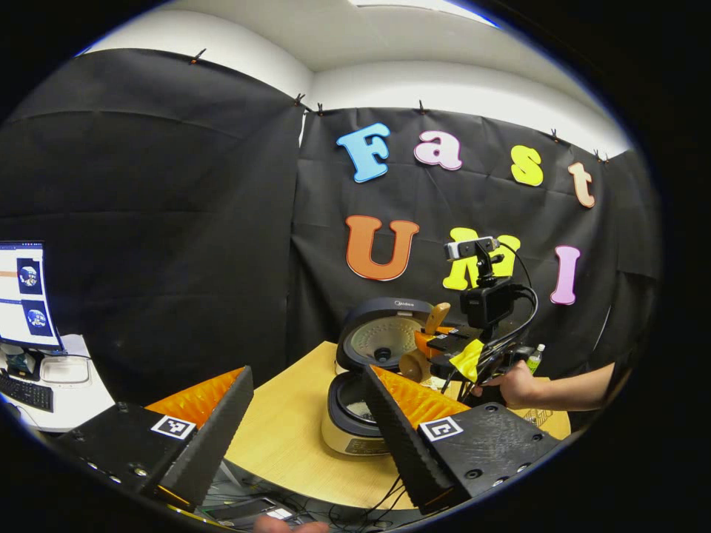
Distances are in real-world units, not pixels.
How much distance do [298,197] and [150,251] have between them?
2.317 feet

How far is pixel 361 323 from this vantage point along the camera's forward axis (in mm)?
433

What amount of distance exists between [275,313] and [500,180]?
4.049 ft

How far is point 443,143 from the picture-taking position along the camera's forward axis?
887 mm

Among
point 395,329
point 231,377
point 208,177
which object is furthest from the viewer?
point 208,177

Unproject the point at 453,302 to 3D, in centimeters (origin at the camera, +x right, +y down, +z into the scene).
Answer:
(41.7, 16.6, 92.4)

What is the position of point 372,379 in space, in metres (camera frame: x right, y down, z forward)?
(0.013, 0.079, 0.132)

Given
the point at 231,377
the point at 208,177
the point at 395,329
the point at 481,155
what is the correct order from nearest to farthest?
the point at 231,377, the point at 395,329, the point at 208,177, the point at 481,155

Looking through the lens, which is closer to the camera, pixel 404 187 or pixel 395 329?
pixel 395 329

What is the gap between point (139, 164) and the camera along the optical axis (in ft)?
1.385

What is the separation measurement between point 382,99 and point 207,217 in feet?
3.525

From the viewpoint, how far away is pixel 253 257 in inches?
35.44

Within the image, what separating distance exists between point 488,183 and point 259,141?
3.255ft

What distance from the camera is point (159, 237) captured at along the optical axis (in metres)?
0.558

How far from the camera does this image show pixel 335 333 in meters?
1.068

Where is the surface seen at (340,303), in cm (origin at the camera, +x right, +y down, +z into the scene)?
(-6.5, 18.5, 103.8)

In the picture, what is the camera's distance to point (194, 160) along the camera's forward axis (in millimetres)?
593

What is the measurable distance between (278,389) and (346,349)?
26.8 cm

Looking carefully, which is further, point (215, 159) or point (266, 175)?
point (266, 175)

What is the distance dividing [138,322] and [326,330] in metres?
0.816

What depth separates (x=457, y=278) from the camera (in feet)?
3.015

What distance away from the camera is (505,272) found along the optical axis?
33.43 inches

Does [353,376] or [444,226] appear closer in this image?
[353,376]
